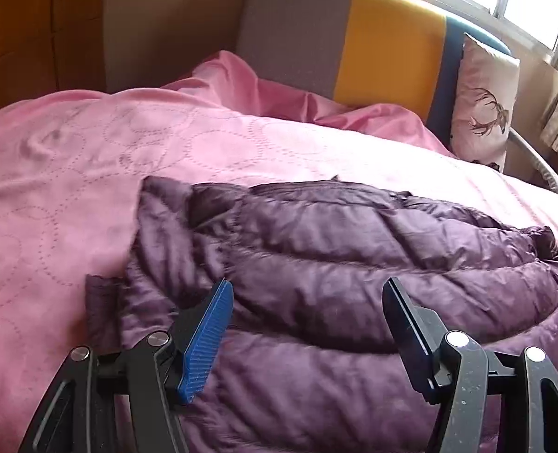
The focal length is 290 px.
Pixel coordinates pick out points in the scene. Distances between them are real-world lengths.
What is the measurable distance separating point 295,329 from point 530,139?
1.907 m

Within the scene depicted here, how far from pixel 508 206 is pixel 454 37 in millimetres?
833

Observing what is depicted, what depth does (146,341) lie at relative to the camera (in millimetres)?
76

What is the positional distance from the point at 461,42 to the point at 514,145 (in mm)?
789

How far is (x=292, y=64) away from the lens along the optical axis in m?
0.897

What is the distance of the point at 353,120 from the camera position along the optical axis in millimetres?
876

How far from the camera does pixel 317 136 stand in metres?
0.441

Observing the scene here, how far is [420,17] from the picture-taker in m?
0.755

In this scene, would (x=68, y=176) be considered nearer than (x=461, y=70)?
Yes

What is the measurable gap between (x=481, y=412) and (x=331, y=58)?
1056 millimetres

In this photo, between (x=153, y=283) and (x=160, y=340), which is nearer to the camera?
(x=160, y=340)

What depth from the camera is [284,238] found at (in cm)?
19.7

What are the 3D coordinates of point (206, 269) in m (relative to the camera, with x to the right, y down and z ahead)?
(-0.046, 0.027, 0.175)

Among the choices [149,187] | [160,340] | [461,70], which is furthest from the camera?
[461,70]

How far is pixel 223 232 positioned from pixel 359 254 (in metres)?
0.096

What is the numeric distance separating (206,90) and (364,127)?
1.701 ft

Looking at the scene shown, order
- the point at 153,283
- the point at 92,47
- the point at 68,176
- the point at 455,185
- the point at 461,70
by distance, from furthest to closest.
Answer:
the point at 92,47 → the point at 461,70 → the point at 455,185 → the point at 68,176 → the point at 153,283

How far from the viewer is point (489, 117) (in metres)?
0.797

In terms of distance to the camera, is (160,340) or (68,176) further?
(68,176)

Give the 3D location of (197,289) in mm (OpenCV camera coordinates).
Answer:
(-50, 38, 167)

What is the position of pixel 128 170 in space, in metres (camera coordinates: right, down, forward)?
(-0.197, -0.070, 0.329)

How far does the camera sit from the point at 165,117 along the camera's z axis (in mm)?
432

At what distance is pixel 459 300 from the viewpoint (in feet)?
0.556
